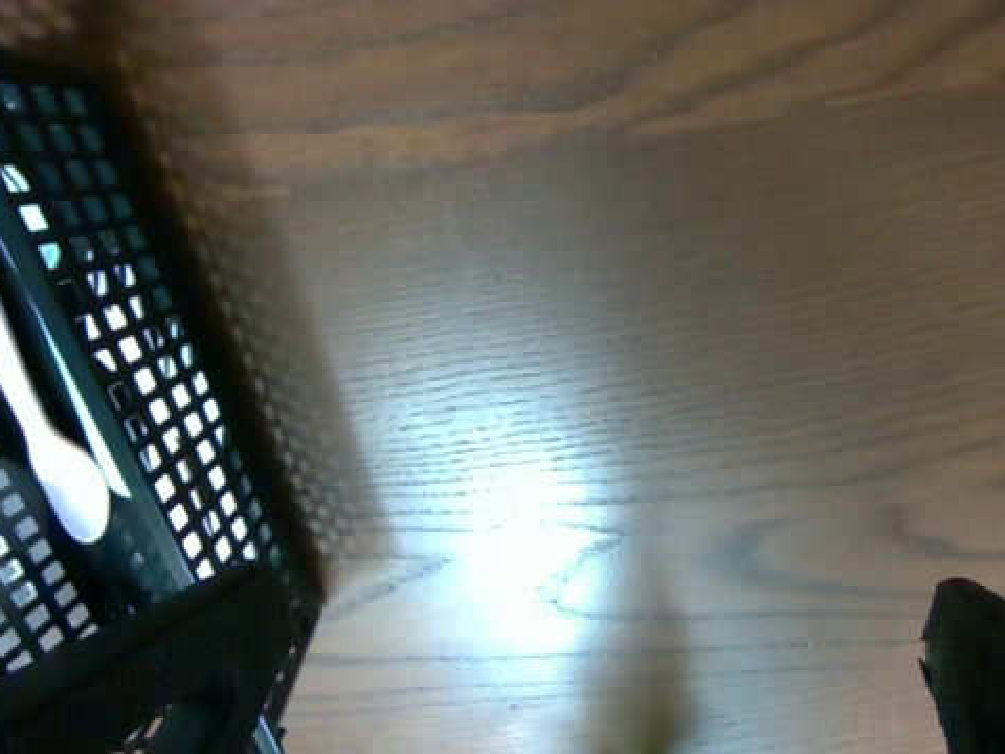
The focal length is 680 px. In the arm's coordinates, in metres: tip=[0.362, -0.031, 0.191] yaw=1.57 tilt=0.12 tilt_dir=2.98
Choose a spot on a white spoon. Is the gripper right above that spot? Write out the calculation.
White spoon: pixel (65, 470)
Spot straight below the gripper: (594, 310)
Error right in the picture ≈ -0.238 m
Error up in the picture ≈ -0.071 m
Picture right, in the arm's axes = (cos(yaw), sin(yaw)) = (cos(1.57), sin(1.57)) = (0.001, 1.000)
Picture up, in the arm's axes = (-sin(yaw), cos(yaw)) = (-1.000, 0.001)
Move = error right × picture right + error up × picture up = -0.238 × (0.001, 1.000) + (-0.071) × (-1.000, 0.001) = (0.071, -0.238) m
Goal = tip + move = (0.362, -0.031) + (0.071, -0.238) = (0.433, -0.269) m
Distance to move = √(0.071² + (-0.238)²) = 0.248 m
Lined up (within 0.02 m)? 0.248 ≥ 0.02, so no
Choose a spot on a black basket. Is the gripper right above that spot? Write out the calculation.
Black basket: pixel (135, 375)
Spot straight below the gripper: (594, 310)
Error right in the picture ≈ -0.162 m
Error up in the picture ≈ -0.011 m
Picture right, in the arm's axes = (cos(yaw), sin(yaw)) = (cos(1.57), sin(1.57)) = (0.001, 1.000)
Picture up, in the arm's axes = (-sin(yaw), cos(yaw)) = (-1.000, 0.001)
Move = error right × picture right + error up × picture up = -0.162 × (0.001, 1.000) + (-0.011) × (-1.000, 0.001) = (0.011, -0.162) m
Goal = tip + move = (0.362, -0.031) + (0.011, -0.162) = (0.373, -0.193) m
Distance to move = √(0.011² + (-0.162)²) = 0.162 m
Lined up (within 0.02 m)? 0.162 ≥ 0.02, so no
